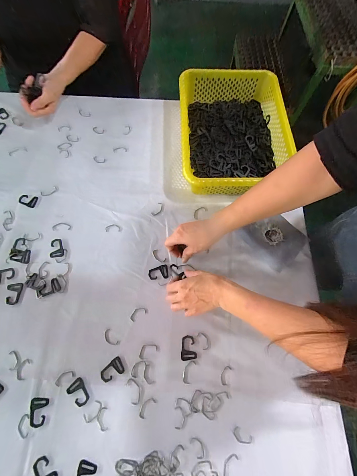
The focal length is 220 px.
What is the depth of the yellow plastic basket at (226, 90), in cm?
55.5
